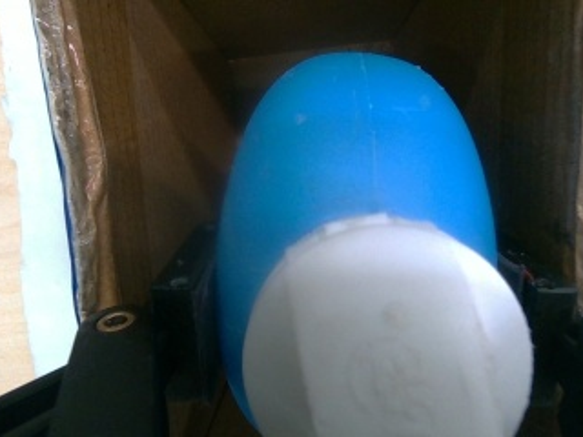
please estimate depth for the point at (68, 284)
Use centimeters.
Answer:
24cm
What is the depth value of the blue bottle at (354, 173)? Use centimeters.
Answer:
6cm
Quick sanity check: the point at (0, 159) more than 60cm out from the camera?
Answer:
no
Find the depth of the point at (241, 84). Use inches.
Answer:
9in
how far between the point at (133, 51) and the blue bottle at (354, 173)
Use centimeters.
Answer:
7cm
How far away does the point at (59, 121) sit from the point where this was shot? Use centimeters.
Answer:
7cm
